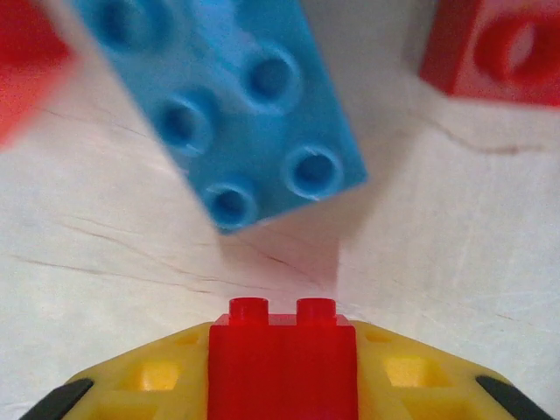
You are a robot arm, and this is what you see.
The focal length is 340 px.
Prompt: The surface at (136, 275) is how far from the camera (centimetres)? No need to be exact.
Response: 10 centimetres

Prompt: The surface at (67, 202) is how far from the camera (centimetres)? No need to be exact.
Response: 9 centimetres

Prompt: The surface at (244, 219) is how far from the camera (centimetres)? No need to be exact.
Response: 6 centimetres

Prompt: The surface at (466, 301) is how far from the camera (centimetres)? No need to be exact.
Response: 10 centimetres

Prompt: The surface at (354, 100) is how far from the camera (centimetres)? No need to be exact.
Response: 7 centimetres

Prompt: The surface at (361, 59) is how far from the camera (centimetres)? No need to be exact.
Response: 7 centimetres

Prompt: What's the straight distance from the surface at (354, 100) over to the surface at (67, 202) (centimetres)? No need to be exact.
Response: 8 centimetres

